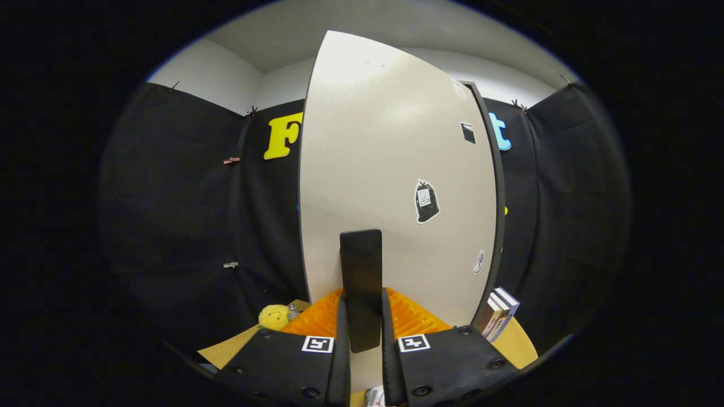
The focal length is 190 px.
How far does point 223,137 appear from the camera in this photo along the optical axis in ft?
2.554

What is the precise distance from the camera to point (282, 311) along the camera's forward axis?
58.9 centimetres

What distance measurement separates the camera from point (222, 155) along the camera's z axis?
791 millimetres

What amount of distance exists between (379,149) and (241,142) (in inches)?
46.86

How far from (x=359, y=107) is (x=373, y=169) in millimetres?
74

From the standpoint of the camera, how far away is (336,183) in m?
0.146

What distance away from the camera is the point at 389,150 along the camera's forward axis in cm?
16.5

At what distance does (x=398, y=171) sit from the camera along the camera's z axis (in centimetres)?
16.9

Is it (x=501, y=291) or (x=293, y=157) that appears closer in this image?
(x=501, y=291)

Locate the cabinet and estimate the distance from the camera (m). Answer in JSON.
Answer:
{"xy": [396, 186], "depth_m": 0.168}

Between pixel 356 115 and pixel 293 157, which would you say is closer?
pixel 356 115

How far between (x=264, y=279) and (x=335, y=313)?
1.056 meters

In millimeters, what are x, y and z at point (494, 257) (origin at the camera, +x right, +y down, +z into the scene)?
(223, 94, 260)

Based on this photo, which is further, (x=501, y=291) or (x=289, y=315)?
(x=289, y=315)

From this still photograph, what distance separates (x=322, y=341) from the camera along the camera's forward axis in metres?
0.065

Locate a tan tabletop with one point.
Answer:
[517, 345]

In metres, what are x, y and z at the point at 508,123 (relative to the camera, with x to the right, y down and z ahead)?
(0.794, -0.562, 0.689)

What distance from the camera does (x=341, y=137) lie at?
14.7 cm

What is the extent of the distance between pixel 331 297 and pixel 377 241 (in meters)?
0.062
